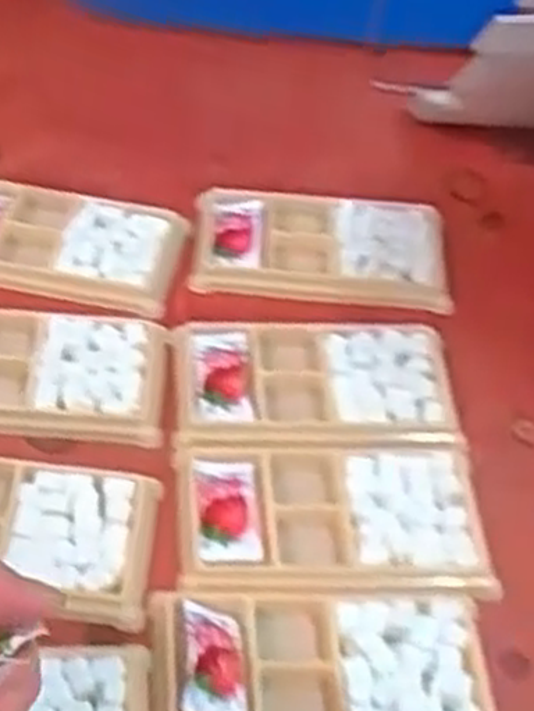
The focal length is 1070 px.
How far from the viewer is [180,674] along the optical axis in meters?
0.412

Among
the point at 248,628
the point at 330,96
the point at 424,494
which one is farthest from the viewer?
the point at 330,96

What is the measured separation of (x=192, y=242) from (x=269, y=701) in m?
0.288

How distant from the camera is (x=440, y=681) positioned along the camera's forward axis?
16.76 inches

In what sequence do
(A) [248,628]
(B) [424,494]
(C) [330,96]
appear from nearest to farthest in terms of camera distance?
(A) [248,628], (B) [424,494], (C) [330,96]

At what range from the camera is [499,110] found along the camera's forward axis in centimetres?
70.8

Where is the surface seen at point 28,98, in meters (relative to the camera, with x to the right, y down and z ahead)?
(-0.171, -0.181, 0.783)

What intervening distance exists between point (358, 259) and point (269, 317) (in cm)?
6.6

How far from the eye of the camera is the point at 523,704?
437 millimetres

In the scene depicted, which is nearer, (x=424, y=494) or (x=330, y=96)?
(x=424, y=494)

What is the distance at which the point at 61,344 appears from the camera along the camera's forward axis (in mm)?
534

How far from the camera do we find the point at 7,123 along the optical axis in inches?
30.72

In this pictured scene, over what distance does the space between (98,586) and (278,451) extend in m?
0.116

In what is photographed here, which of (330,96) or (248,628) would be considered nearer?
(248,628)

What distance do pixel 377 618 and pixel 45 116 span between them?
0.468 metres

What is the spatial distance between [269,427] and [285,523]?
53mm

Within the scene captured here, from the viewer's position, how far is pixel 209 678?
40.5 cm

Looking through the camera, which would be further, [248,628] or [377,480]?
[377,480]

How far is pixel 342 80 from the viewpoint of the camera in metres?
0.760

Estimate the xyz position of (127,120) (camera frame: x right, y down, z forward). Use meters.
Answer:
(-0.097, -0.158, 0.759)

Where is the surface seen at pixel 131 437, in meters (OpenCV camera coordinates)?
(-0.064, 0.039, 0.507)

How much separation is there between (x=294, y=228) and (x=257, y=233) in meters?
0.023

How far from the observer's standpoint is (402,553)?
46.8 centimetres
